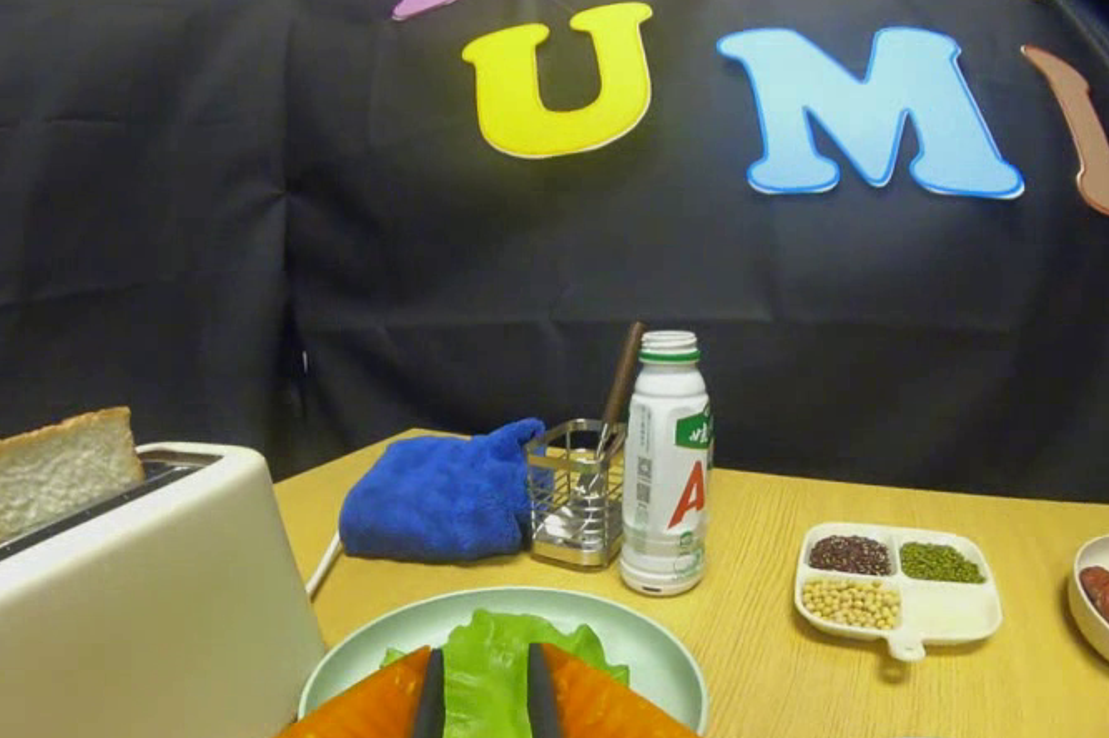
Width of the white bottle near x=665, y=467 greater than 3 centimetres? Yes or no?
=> Yes.
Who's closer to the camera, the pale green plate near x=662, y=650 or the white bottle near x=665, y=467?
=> The pale green plate.
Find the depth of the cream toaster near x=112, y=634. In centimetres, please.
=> ~15.2 centimetres.
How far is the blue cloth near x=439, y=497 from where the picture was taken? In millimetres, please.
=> ~454 millimetres.
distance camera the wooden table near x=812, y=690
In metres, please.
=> ~0.242 metres.
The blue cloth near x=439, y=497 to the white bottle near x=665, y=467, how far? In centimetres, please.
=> ~19.6 centimetres.
